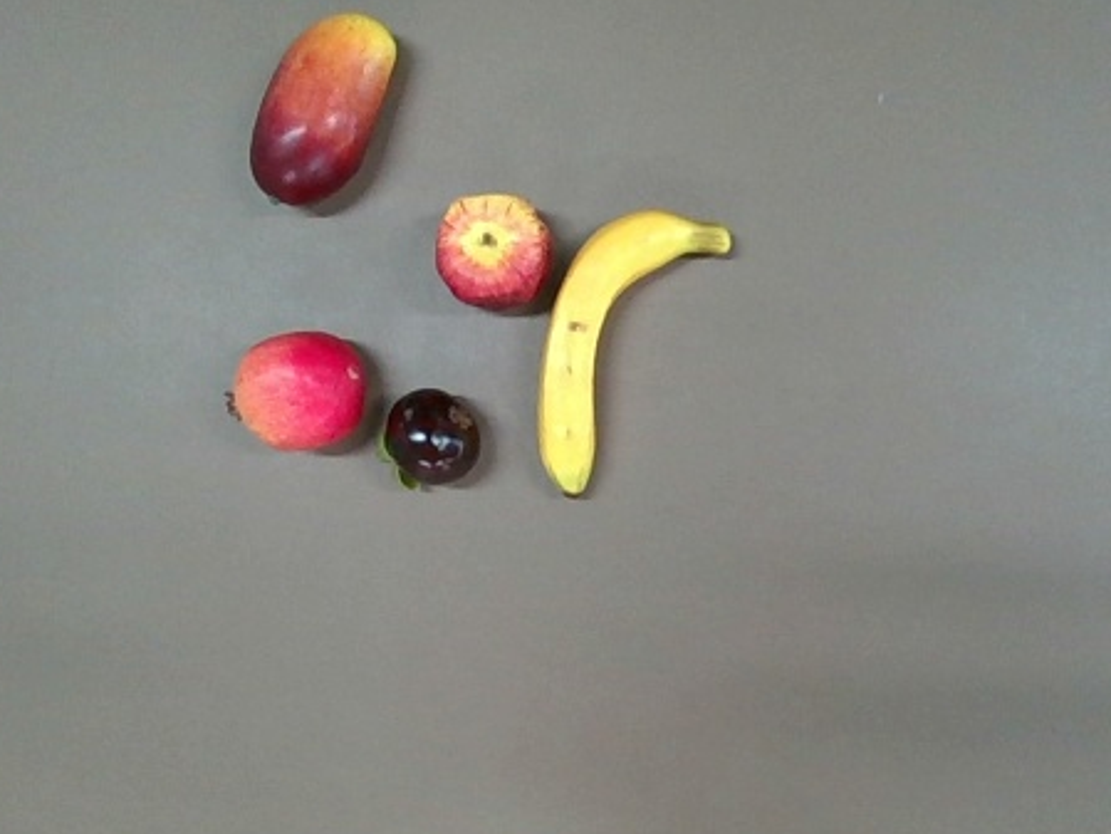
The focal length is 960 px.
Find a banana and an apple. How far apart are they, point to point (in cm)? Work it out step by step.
Banana: pixel (642, 241), depth ~ 58.3 cm
Apple: pixel (493, 241), depth ~ 56.0 cm
Offset across the image ~ 8.8 cm
Depth offset = 58.3 - 56.0 = 2.3 cm
Straight-line distance = sqrt(offset across the image**2 + depth offset**2) = sqrt(8.8**2 + 2.3**2) = 9.1 cm
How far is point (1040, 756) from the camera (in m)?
0.647
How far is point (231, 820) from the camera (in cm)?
68.5
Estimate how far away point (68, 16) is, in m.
0.613
